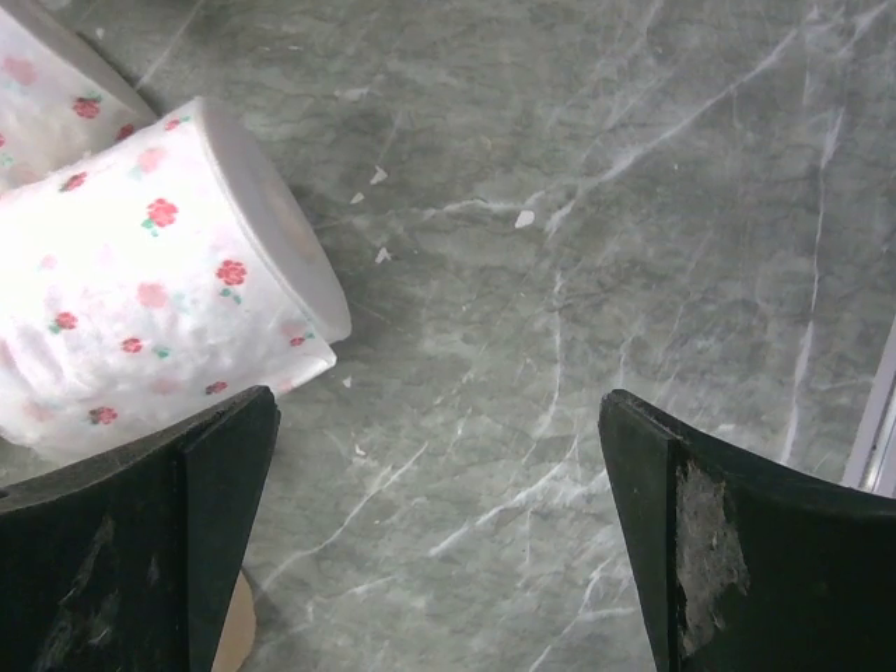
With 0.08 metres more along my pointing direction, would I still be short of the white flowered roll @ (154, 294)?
No

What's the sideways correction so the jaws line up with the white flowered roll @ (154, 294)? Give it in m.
0.099 metres to the left

